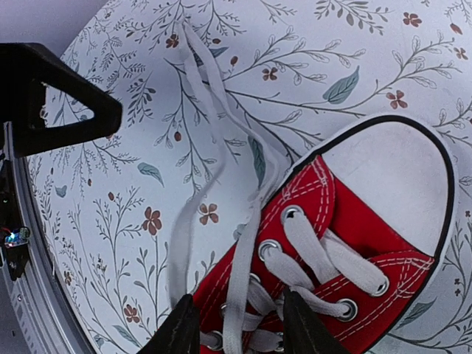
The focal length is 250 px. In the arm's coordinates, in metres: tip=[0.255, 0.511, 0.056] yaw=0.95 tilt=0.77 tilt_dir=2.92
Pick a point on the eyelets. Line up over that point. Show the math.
Eyelets: pixel (269, 250)
Where the gripper would land: (240, 304)
Gap right in the picture ≈ 0.014 m
Gap up in the picture ≈ 0.022 m
Picture right, in the arm's axes = (cos(yaw), sin(yaw)) = (cos(0.95), sin(0.95)) = (0.582, 0.813)
Picture up, in the arm's axes = (-sin(yaw), cos(yaw)) = (-0.813, 0.582)
Move = gap right × picture right + gap up × picture up = 0.014 × (0.582, 0.813) + 0.022 × (-0.813, 0.582) = (-0.010, 0.024) m
Target = tip + move = (0.255, 0.511) + (-0.010, 0.024) = (0.245, 0.535) m
Distance to move = √((-0.010)² + 0.024²) = 0.026 m
Already lined up (within 0.02 m)? 0.026 ≥ 0.02, so no
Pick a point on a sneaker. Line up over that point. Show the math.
Sneaker: pixel (350, 217)
Where the gripper would land: (240, 304)
Gap right in the picture ≈ 0.045 m
Gap up in the picture ≈ 0.033 m
Picture right, in the arm's axes = (cos(yaw), sin(yaw)) = (cos(0.95), sin(0.95)) = (0.582, 0.813)
Picture up, in the arm's axes = (-sin(yaw), cos(yaw)) = (-0.813, 0.582)
Move = gap right × picture right + gap up × picture up = 0.045 × (0.582, 0.813) + 0.033 × (-0.813, 0.582) = (-0.001, 0.056) m
Target = tip + move = (0.255, 0.511) + (-0.001, 0.056) = (0.254, 0.567) m
Distance to move = √((-0.001)² + 0.056²) = 0.056 m
Already lined up (within 0.02 m)? 0.056 ≥ 0.02, so no
